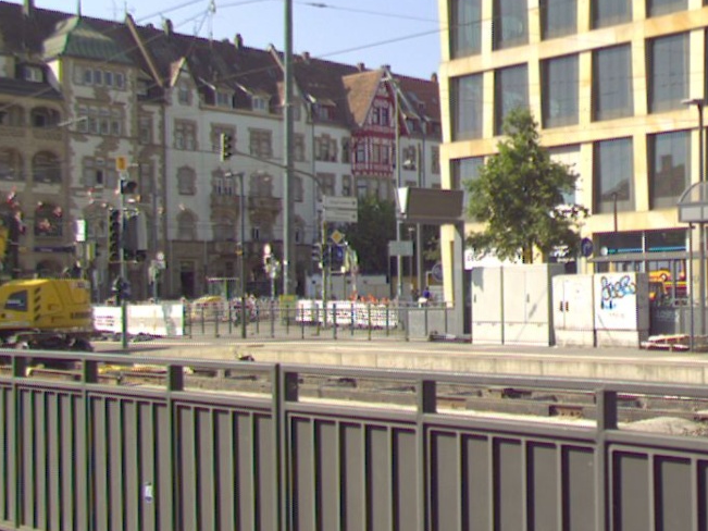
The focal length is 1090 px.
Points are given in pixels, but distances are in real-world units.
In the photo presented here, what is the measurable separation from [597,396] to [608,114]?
30233 mm

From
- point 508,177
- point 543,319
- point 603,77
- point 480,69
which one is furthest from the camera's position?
point 480,69

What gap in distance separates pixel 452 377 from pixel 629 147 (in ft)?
87.6

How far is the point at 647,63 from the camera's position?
41.9 metres

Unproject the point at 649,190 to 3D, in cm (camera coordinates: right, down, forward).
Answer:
(1177, -288, 4179)

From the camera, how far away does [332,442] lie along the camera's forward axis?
27.7 feet

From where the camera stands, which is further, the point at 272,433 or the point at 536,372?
the point at 536,372

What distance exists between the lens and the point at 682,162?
40.4 metres

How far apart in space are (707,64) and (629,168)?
202 inches

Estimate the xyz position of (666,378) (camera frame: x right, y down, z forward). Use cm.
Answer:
(447, 157, 1498)

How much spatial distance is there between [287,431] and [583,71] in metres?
37.4

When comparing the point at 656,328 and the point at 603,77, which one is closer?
the point at 656,328

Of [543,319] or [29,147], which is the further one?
[29,147]

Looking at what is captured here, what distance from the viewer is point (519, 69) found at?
47245mm

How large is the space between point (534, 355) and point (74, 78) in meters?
67.3

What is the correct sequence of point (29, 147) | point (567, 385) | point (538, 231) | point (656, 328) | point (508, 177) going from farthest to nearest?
1. point (29, 147)
2. point (508, 177)
3. point (538, 231)
4. point (656, 328)
5. point (567, 385)

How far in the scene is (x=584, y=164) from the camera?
43989 mm

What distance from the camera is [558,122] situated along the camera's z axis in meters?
45.4

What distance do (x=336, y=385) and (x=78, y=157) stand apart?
65058 mm

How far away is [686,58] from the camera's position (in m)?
40.2

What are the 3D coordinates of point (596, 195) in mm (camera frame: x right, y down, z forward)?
(10095, -2841, 43937)

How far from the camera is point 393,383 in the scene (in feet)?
59.8

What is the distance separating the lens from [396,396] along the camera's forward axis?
57.2 feet
